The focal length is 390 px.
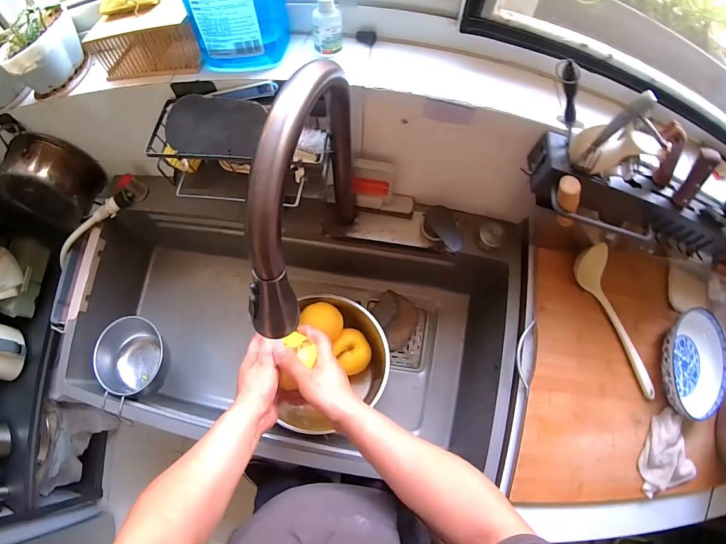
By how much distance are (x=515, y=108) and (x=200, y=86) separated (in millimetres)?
390

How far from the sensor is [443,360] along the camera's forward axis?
2.511 feet

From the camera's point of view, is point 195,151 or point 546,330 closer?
point 195,151

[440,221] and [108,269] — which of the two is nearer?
[440,221]

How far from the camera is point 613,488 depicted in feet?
1.592

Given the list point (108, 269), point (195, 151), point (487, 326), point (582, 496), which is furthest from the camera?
point (487, 326)

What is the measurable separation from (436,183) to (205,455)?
489mm

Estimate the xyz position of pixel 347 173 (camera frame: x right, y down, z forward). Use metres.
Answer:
(-0.019, -0.130, 0.504)

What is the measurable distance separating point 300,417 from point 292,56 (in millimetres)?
491

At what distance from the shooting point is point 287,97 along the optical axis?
0.252 metres

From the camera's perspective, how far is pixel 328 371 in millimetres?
461

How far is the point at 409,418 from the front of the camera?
0.741 m

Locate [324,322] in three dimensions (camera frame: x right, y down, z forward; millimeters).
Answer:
(-64, 86, 652)

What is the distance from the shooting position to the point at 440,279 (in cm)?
82.5

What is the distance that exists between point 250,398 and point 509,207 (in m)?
0.498

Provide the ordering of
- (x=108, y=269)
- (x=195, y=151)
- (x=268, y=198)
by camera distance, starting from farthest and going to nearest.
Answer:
(x=108, y=269)
(x=195, y=151)
(x=268, y=198)

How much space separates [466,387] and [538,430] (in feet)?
0.777

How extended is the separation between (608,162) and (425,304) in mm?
511

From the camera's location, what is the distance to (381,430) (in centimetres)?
39.4

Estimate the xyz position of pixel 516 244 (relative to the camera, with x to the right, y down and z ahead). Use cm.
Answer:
(26.8, -5.2, 64.2)

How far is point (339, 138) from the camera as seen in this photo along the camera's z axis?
1.415 ft

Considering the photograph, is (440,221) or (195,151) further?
(440,221)

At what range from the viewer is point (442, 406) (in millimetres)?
742
